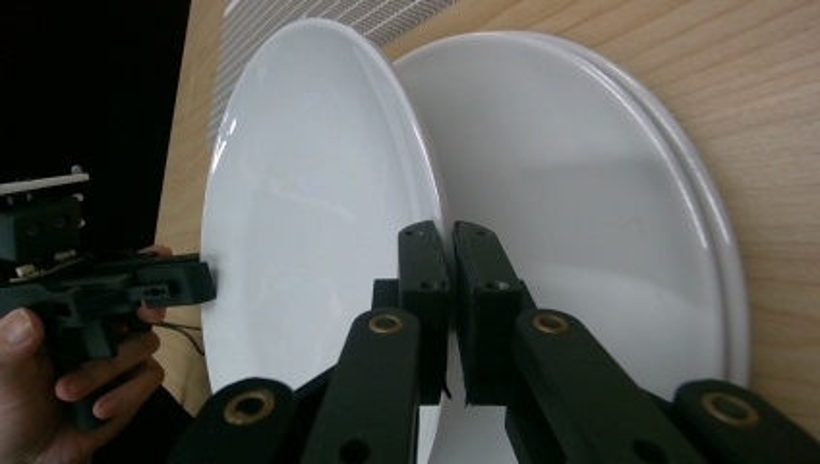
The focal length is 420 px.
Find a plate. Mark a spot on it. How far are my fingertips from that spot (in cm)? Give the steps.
Where the fingertips would meet: at (442, 264), depth ~ 11.2 cm
Plate: at (565, 174), depth ~ 13.0 cm
Forward = object depth - fingertip depth = 13.0 - 11.2 = 1.8 cm
Right of the fingertips ~ 4.0 cm
Down from the fingertips ~ -2.6 cm
Straight-line distance = sqrt(forward**2 + right**2 + down**2) = sqrt(1.8**2 + 4.0**2 + (-2.6)**2) = 5.1 cm
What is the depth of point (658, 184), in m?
0.098
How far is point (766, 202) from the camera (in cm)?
10.1
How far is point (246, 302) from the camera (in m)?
0.229
